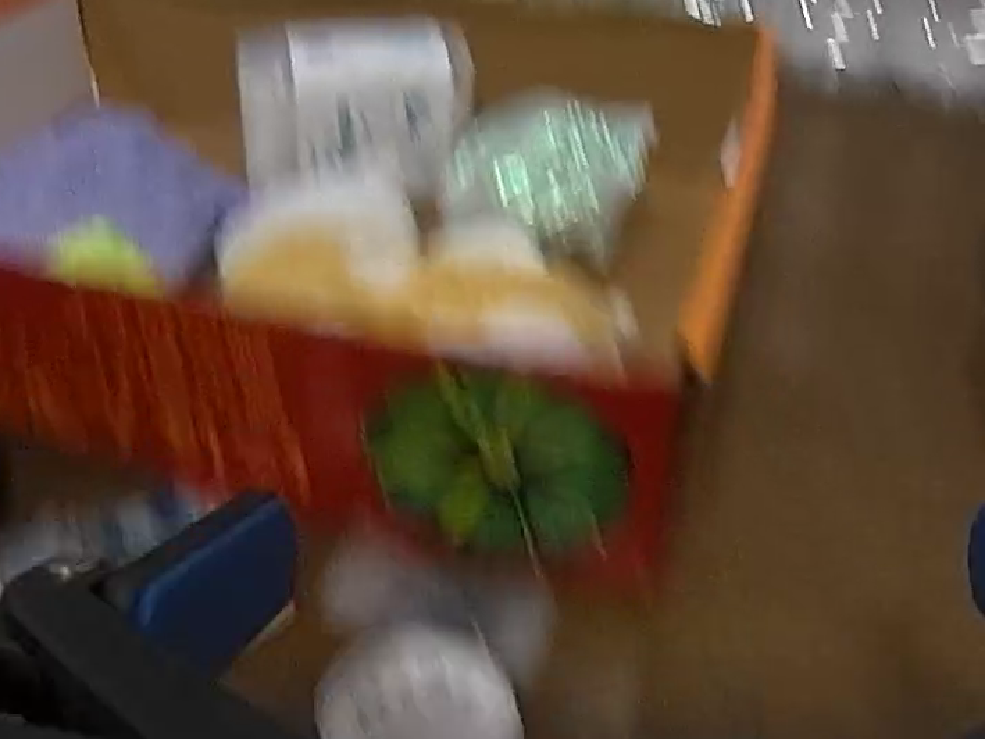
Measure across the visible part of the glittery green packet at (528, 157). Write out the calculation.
Real span ~ 6.1 cm
Edges: (461, 136), (638, 193)
Apparent span = sqrt((638 - 461)**2 + (193 - 136)**2) = 186 px
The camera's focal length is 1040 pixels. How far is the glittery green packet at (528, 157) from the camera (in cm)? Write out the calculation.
Distance = focal length * real span / apparent span = 1040 * 6.1 / 186 = 34.1 cm
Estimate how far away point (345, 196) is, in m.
0.292
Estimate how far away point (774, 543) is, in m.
0.254
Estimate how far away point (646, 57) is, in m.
0.401
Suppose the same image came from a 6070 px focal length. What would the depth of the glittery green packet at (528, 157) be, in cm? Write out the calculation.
Distance = focal length * real span / apparent span = 6070 * 6.1 / 186 = 199.1 cm
